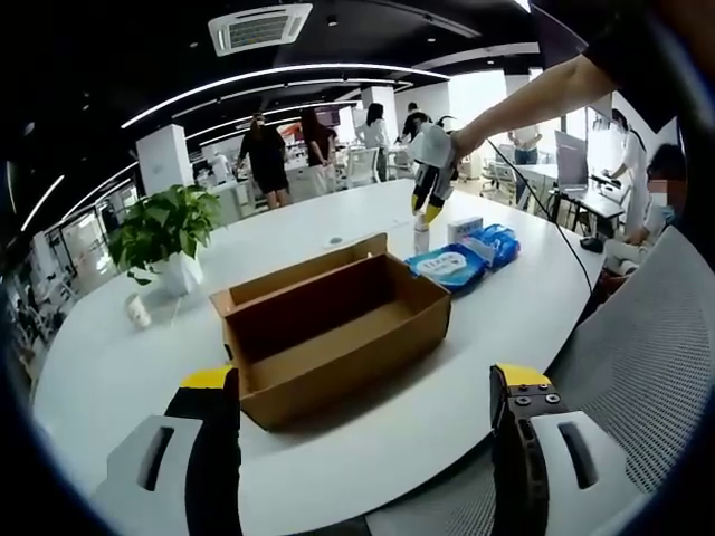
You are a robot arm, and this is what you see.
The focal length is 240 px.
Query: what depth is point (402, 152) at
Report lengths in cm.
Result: approximately 356 cm
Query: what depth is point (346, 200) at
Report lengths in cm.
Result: approximately 107 cm
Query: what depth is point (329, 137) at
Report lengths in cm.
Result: approximately 274 cm
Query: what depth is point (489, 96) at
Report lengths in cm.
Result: approximately 369 cm
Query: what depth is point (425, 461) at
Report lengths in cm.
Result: approximately 19 cm
